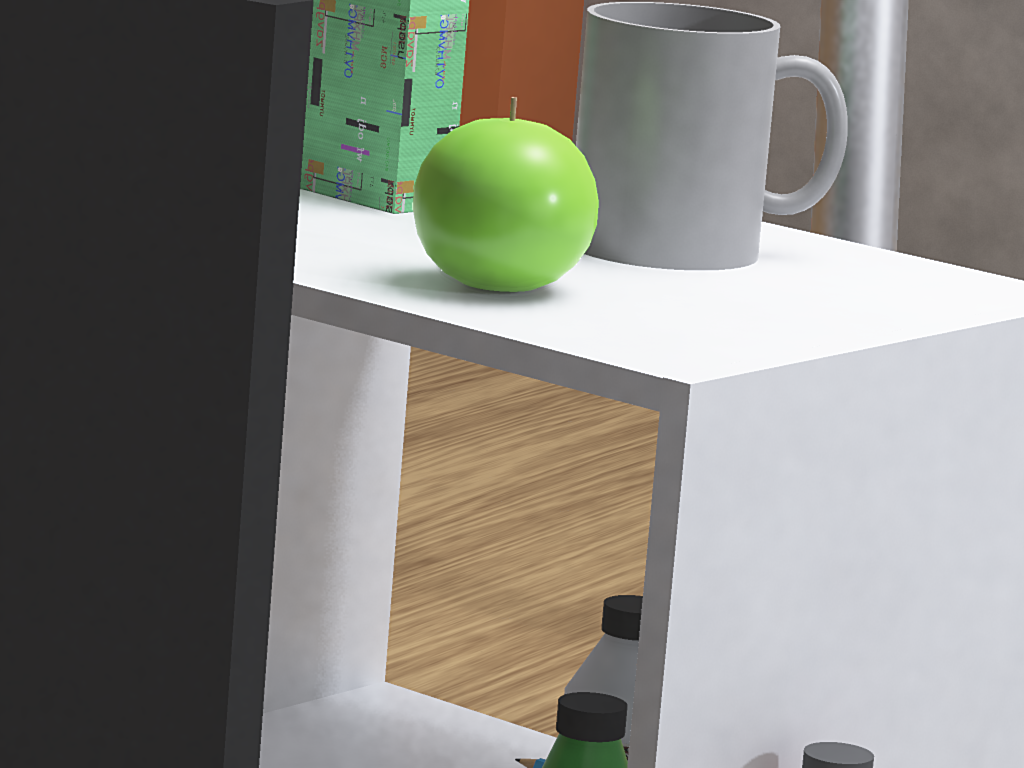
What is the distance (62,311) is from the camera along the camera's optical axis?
1.369 metres

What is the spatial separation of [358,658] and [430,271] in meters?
0.413

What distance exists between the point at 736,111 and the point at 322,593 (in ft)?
1.380

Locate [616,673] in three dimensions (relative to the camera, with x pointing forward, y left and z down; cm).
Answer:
(200.3, -4.8, 13.2)

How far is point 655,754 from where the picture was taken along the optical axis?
1828 mm

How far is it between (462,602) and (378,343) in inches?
12.49

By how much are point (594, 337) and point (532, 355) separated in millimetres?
35

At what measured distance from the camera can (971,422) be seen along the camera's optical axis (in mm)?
1965

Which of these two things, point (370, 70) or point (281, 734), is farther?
point (281, 734)

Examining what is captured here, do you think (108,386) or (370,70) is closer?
(108,386)

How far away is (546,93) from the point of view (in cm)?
371.6

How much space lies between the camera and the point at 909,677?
1968 mm

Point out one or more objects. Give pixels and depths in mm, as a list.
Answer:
- mug (689,132): 2009 mm

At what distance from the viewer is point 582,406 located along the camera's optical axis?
10.121 ft

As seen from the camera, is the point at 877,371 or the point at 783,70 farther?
the point at 783,70

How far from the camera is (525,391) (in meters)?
3.116

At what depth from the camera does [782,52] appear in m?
3.650

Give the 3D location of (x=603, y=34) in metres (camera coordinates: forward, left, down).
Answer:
(2.018, -0.042, -0.160)
